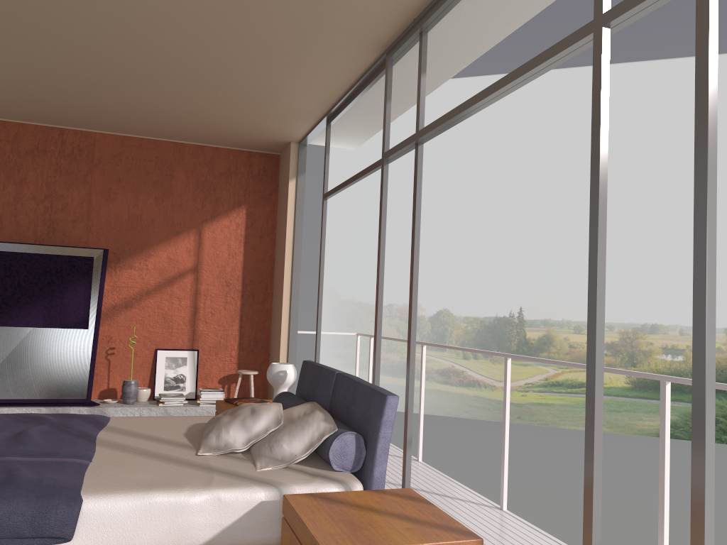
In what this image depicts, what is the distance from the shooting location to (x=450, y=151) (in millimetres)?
23795

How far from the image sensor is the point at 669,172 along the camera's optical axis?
2108 centimetres

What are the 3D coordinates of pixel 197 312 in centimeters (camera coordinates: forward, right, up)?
(708, -187, -45)

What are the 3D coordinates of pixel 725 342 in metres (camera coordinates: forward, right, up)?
(20.12, 11.58, -2.24)

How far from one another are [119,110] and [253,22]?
2.58 metres

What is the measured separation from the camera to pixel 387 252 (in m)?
24.4

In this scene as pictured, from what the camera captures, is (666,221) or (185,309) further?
(666,221)

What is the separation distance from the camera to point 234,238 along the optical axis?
725 cm

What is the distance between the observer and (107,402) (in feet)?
21.1

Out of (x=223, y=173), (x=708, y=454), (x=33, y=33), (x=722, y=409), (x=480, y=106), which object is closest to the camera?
(x=708, y=454)

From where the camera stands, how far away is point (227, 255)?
23.7 feet

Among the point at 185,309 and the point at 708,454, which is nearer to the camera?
the point at 708,454

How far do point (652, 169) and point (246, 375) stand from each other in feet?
60.7

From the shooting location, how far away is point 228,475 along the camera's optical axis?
2.77m

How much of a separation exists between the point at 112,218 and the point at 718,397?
781 inches

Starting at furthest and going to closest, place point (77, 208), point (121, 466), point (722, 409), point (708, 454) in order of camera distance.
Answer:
point (722, 409)
point (77, 208)
point (121, 466)
point (708, 454)

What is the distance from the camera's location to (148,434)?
11.7 ft

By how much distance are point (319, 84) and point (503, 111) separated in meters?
19.4

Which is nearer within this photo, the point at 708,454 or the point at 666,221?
the point at 708,454

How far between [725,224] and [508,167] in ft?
24.0

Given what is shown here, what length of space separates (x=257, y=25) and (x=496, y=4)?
154cm

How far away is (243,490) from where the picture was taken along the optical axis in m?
2.60

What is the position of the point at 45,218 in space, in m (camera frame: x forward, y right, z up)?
(6.62, -3.35, 0.57)
